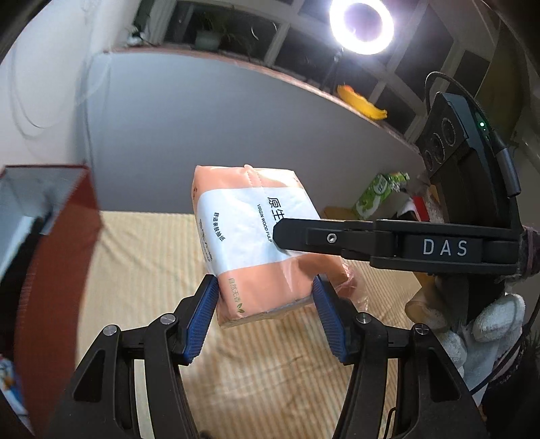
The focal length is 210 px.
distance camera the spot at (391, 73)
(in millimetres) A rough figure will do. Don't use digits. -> One thousand one hundred ten millimetres
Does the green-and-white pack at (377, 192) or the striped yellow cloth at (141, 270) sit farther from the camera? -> The green-and-white pack
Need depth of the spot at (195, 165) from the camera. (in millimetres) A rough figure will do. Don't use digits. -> Five hundred eighty-nine millimetres
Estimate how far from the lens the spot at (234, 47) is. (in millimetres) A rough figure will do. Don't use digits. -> Seven hundred ninety-one millimetres
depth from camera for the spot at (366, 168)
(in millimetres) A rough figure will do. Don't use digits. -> Seven hundred ninety-seven millimetres
